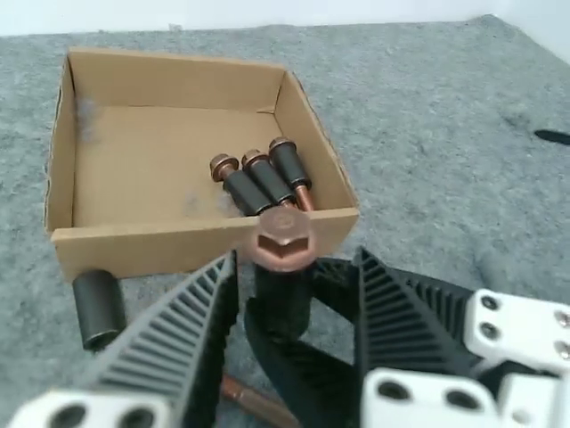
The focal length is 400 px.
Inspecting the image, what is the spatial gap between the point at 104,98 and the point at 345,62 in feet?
0.76

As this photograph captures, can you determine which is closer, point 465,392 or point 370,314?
point 465,392

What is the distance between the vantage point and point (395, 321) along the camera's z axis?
0.304 ft

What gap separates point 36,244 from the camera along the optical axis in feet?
0.66

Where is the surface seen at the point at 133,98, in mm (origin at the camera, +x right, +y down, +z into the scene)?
(-109, -86, 294)

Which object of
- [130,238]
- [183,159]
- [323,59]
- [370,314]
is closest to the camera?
[370,314]

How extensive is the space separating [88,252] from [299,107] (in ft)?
0.56

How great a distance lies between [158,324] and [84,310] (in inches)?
4.11

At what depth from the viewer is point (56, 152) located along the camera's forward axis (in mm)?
211

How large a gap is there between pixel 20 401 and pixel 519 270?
10.97 inches

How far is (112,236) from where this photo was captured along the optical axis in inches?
7.05

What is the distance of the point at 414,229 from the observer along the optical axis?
0.27m

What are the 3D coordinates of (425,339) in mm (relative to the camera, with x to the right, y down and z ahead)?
(30, 26, 86)

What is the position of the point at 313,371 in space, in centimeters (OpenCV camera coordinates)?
(0.8, 4.0, 10.4)

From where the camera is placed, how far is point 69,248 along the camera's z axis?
0.578 ft

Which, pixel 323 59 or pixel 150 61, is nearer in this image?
pixel 150 61

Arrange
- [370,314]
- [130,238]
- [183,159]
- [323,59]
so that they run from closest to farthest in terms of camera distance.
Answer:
[370,314], [130,238], [183,159], [323,59]

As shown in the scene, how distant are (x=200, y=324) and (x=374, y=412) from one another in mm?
47

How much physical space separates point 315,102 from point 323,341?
21.9 cm

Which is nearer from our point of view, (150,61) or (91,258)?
(91,258)

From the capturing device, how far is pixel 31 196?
0.22 metres

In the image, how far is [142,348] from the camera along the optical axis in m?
0.09

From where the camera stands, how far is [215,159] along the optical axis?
0.837 ft
